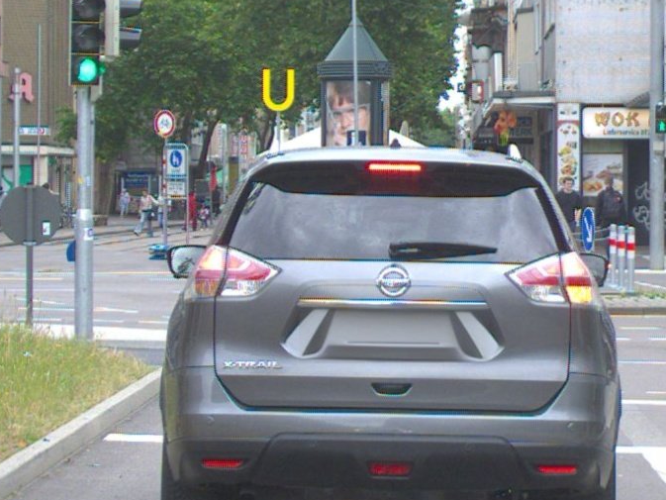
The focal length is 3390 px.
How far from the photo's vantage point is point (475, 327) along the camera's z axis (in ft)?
41.1

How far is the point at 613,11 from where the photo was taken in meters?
78.9

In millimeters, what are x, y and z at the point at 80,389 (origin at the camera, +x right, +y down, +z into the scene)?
(-1634, 895, 21988)

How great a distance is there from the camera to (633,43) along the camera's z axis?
78.9 metres

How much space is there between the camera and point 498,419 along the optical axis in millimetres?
12493

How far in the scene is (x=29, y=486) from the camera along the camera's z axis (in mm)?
16241

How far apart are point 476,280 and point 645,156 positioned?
67.3 metres

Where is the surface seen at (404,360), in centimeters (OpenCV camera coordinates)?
(26, 41, 1256)

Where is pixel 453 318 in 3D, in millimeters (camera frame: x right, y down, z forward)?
(444, 250, 12467)

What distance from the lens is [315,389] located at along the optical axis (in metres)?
12.5

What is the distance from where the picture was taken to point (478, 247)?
1337 centimetres

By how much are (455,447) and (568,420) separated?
44cm

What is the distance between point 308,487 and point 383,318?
0.68m

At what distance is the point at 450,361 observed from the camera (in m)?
12.6

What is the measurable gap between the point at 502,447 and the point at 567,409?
29 cm

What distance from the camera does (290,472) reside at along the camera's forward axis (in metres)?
12.6
